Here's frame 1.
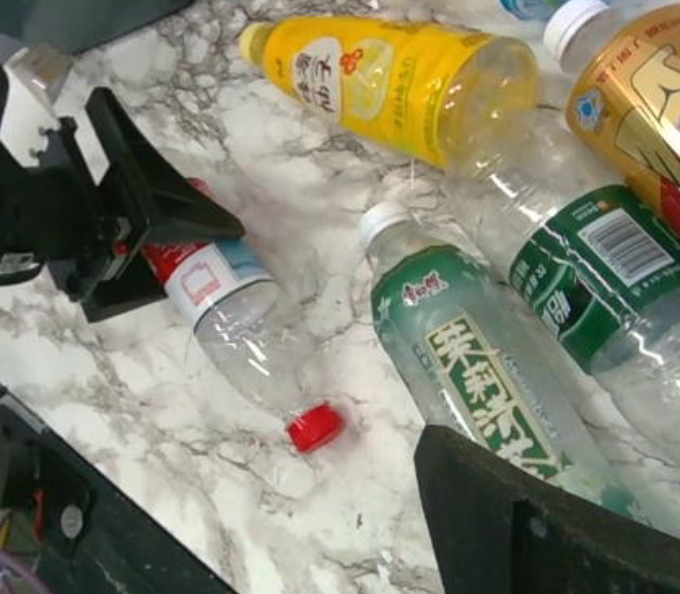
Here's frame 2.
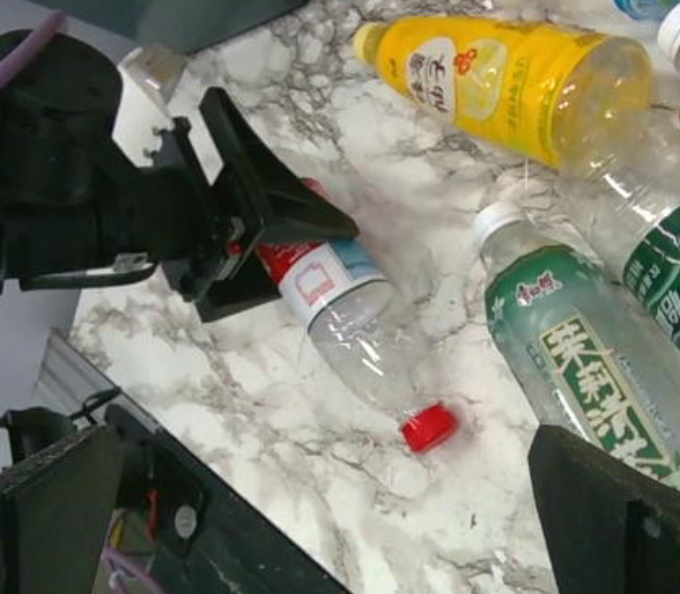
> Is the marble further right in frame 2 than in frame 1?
Yes
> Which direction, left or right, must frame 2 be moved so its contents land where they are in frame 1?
Left
